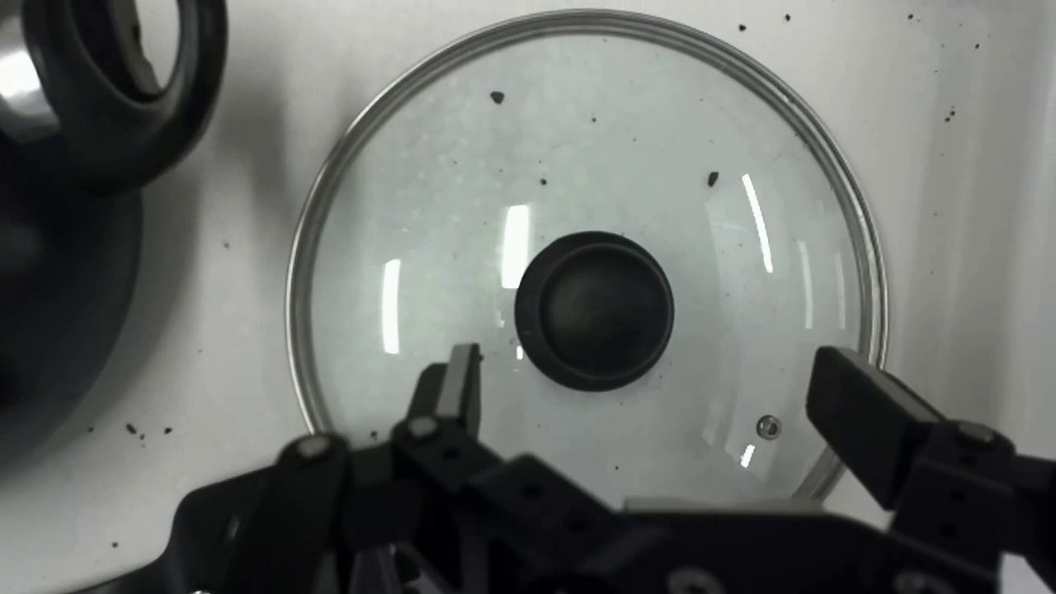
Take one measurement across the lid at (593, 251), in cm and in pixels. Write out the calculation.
Actual size: about 25.1 cm
Opposite edges: (314, 187), (884, 319)
Size in the image = sqrt((884 - 314)^2 + (319 - 187)^2) = 585 px
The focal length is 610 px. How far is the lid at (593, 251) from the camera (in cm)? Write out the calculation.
Depth = focal length * actual size / size in the image = 610 * 25.1 / 585 = 26.2 cm
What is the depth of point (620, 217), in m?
0.26
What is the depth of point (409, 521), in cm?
11.4
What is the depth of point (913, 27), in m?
0.26
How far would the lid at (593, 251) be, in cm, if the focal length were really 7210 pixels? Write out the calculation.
Depth = focal length * actual size / size in the image = 7210 * 25.1 / 585 = 309.4 cm
